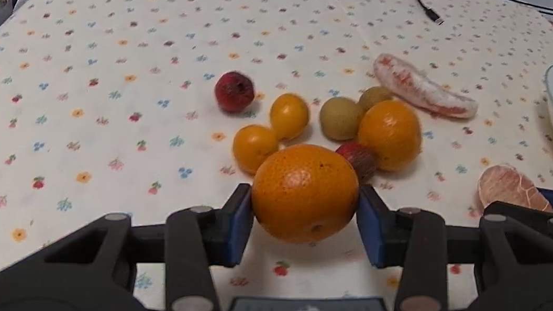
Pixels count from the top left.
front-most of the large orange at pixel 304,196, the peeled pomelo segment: the large orange
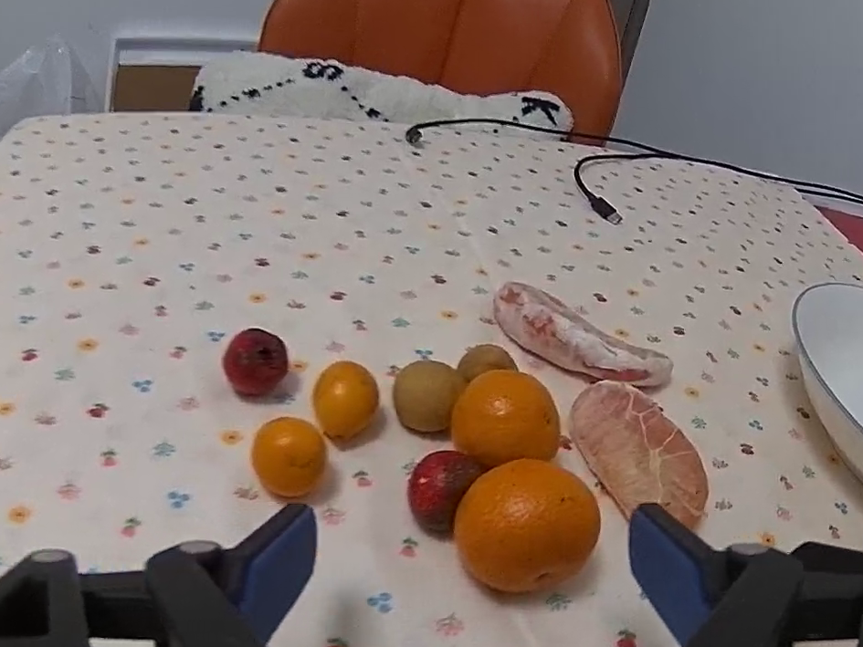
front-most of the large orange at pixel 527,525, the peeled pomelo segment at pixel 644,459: the large orange
